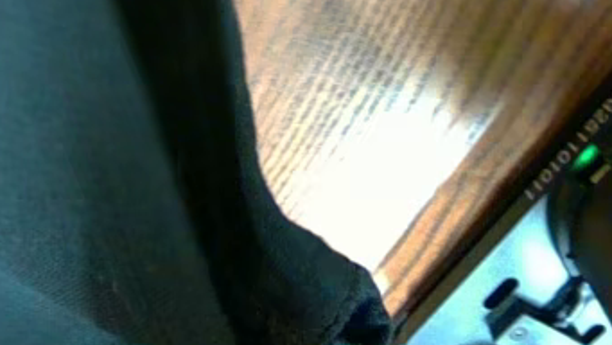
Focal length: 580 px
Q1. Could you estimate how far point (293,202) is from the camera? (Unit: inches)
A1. ~9 in

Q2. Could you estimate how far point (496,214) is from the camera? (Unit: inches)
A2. ~7 in

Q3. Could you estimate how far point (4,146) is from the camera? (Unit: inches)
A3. ~6 in

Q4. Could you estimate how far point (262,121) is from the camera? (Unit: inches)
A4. ~8 in

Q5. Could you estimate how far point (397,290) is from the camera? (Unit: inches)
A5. ~9 in

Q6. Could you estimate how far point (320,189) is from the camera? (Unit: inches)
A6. ~9 in

